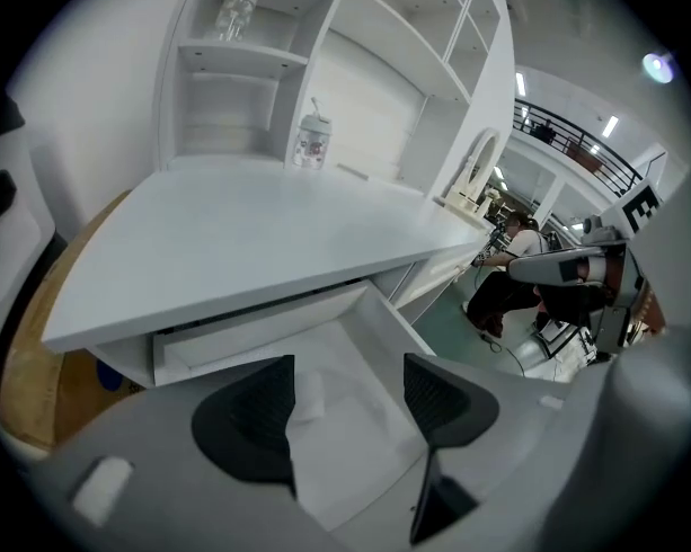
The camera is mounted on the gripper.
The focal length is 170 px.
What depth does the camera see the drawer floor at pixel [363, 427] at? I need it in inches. 7.8
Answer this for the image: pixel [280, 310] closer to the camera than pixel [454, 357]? Yes.
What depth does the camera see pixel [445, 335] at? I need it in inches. 44.4
